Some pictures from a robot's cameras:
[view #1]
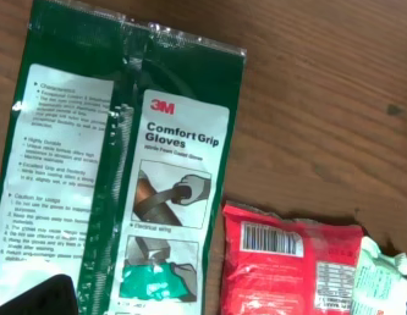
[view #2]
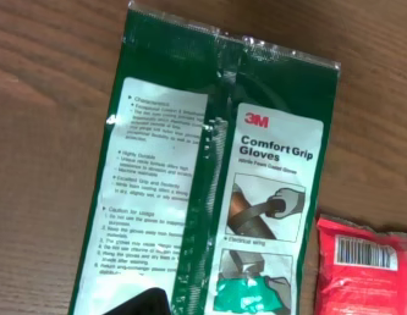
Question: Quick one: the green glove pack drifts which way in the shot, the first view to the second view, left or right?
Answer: Right.

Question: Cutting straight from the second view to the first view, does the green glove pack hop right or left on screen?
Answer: Left.

